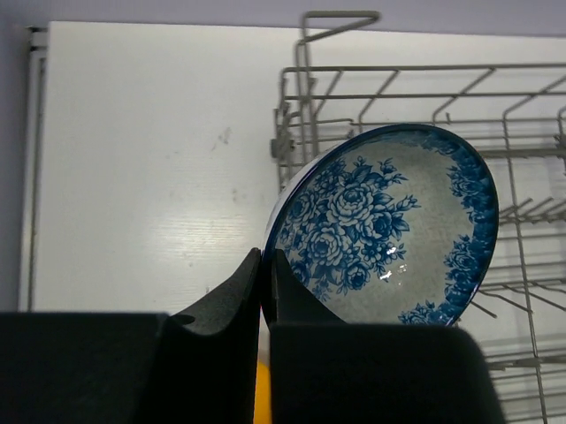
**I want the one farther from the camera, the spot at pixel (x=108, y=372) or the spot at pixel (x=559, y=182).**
spot at pixel (x=559, y=182)

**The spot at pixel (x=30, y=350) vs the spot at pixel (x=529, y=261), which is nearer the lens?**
spot at pixel (x=30, y=350)

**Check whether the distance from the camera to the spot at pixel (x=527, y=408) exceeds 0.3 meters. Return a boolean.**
true

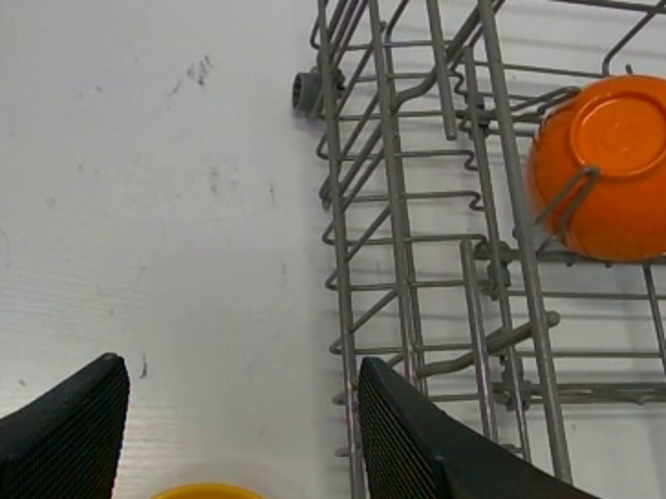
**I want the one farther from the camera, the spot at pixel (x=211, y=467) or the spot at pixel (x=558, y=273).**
spot at pixel (x=558, y=273)

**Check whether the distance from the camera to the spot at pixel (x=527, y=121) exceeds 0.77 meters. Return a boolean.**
false

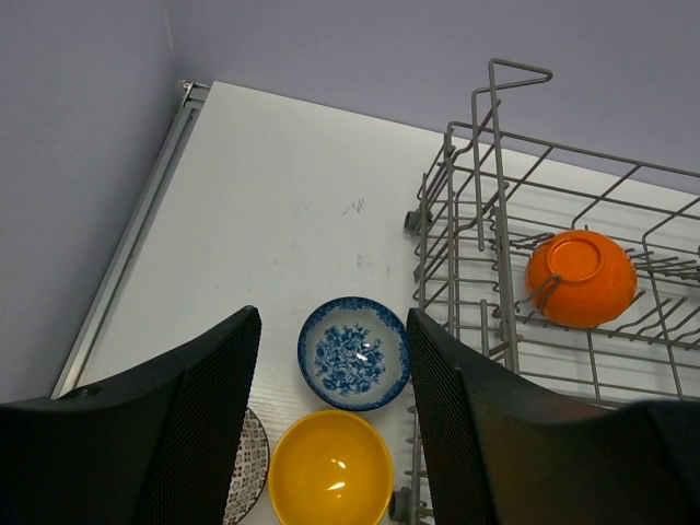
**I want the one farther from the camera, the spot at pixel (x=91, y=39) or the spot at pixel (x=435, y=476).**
spot at pixel (x=91, y=39)

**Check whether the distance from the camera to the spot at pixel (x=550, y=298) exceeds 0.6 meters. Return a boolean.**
false

